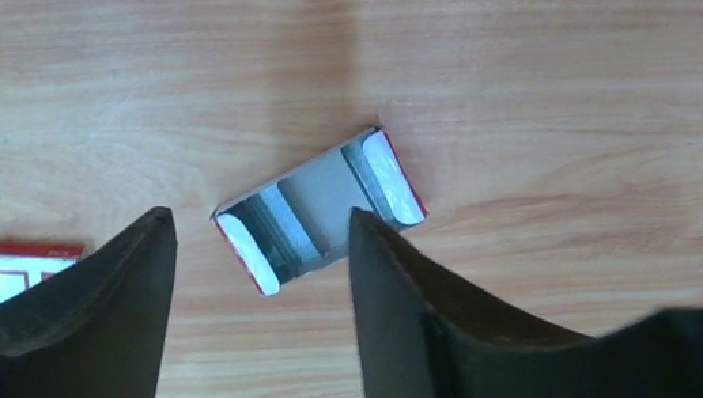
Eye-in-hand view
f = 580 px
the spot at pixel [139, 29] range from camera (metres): 0.194
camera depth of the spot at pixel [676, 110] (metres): 0.222
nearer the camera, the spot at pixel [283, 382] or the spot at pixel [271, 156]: spot at pixel [271, 156]
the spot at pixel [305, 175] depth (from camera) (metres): 0.216
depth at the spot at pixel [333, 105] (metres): 0.211
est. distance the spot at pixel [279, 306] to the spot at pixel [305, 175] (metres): 0.059
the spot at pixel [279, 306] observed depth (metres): 0.240
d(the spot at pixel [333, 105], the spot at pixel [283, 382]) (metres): 0.123
